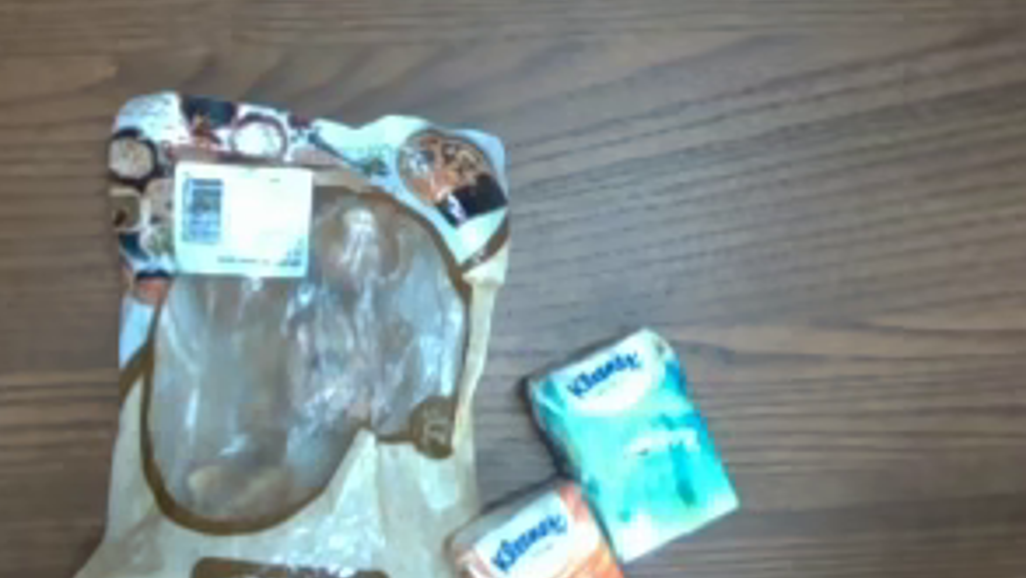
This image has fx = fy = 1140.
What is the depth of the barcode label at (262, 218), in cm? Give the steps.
Actual size ≈ 4.7 cm
Edge pixels: (176, 218), (309, 218)
Apparent size = 309 − 176 = 133 px
Distance = focal length × actual size ÷ apparent size = 1140 × 4.7 ÷ 133 = 40.3 cm
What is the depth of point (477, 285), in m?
0.43
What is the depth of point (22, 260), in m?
0.43
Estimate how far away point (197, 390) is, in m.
0.42
